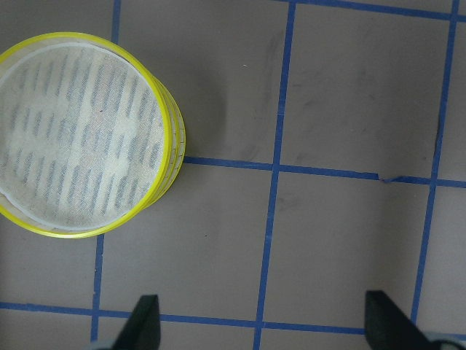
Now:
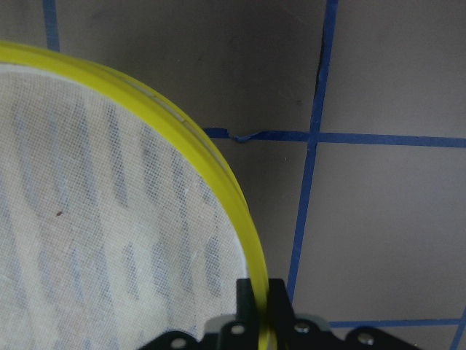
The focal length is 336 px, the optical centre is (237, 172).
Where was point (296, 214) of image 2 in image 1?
[421, 237]
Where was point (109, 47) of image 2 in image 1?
[312, 121]
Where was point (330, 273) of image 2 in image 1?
[446, 288]
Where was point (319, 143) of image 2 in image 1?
[437, 186]
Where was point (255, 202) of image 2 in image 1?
[393, 226]
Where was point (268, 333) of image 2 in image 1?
moved
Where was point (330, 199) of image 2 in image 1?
[445, 227]
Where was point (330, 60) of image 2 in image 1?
[443, 133]
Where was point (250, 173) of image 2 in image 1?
[391, 204]
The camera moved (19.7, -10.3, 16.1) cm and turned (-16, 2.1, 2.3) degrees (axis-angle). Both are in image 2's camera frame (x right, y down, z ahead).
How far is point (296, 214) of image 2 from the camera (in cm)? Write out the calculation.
Same point in image 1: (421, 237)
Lens distortion: small
Corrected for the turn = (421, 237) rotated by (16, -2.1, -2.3) degrees = (404, 135)
Parallax in x = 404 - 296 = 108 px
Pixels from centre = 404 - 237 = 167 px
Depth = (focal length × move right - pixels from centre × move ahead) / parallax = (336 × 19.7 - 167 × 16.1) / 108 = (6619.2 - 2688.7) / 108 = 3930.5 / 108 = 36.4 cm
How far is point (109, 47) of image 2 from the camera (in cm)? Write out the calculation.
Same point in image 1: (312, 121)
Lens distortion: small
Corrected for the turn = (312, 121) rotated by (16, -2.1, -2.3) degrees = (301, 16)
Parallax in x = 301 - 109 = 192 px
Pixels from centre = 301 - 237 = 64 px
Depth = (focal length × move right - pixels from centre × move ahead) / parallax = (336 × 19.7 - 64 × 16.1) / 192 = (6619.2 - 1030.4) / 192 = 5588.8 / 192 = 29.1 cm
